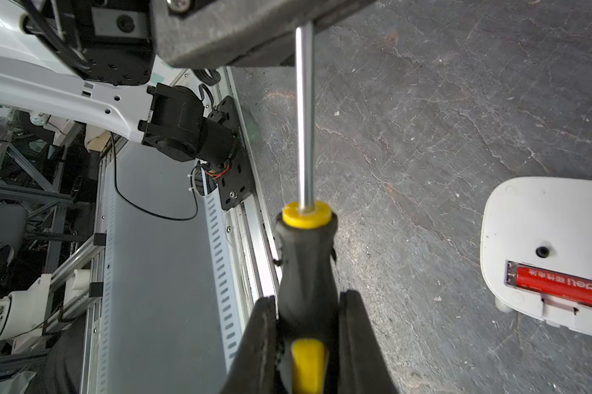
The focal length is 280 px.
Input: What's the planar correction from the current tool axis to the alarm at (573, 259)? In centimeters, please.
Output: Shift 17.4 centimeters right and 4.9 centimeters down.
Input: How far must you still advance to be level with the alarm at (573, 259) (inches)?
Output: Roughly 3.0 inches ahead of the tips.
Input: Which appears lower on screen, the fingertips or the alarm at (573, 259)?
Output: The fingertips are lower in the frame.
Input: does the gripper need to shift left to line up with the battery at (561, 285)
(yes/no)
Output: No
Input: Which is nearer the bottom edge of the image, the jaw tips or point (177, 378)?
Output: Point (177, 378) is nearer the bottom of the image than the jaw tips.
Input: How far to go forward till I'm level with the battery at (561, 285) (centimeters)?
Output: 6.9 centimeters forward.
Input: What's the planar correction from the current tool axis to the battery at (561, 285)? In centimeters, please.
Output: You'd move 16.8 centimeters right and 6.4 centimeters down.
